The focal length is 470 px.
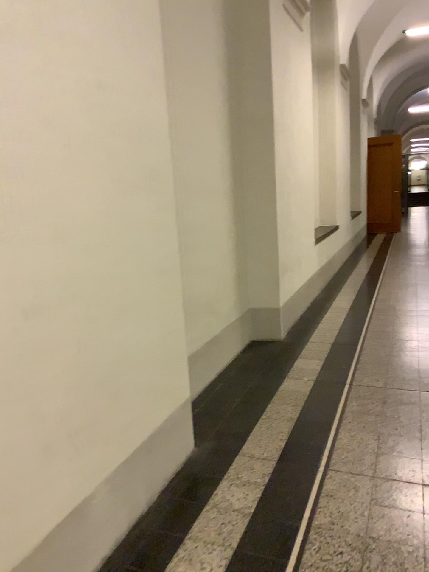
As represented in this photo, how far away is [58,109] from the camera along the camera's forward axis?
1.48 metres

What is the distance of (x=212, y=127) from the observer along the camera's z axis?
3334 mm

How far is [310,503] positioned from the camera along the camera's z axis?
1.97 meters

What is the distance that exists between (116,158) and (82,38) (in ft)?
1.35

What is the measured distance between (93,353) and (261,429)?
1.29 metres

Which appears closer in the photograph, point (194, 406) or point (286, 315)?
point (194, 406)

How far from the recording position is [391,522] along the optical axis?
1825mm

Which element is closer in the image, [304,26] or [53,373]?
[53,373]

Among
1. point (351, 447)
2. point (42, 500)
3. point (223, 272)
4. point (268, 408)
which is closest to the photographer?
point (42, 500)

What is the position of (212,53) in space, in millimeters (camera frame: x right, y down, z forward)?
(-9, -1566, 3283)

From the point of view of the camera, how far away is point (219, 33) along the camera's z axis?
11.1 feet

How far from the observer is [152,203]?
6.69 feet

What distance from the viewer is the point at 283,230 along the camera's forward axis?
13.7 ft

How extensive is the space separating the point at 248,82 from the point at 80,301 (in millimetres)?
2812

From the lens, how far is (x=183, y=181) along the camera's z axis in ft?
9.59

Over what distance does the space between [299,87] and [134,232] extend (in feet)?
11.1

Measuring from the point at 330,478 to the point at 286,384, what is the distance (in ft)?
3.49

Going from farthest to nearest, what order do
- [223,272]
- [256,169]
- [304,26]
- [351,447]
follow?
1. [304,26]
2. [256,169]
3. [223,272]
4. [351,447]

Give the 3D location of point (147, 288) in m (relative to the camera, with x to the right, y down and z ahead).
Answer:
(-0.28, 0.04, 2.02)

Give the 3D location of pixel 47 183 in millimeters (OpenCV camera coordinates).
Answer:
(-504, -292, 1434)

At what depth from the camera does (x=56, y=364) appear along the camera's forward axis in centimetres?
149

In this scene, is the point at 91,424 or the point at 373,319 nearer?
the point at 91,424

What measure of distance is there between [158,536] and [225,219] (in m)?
2.32
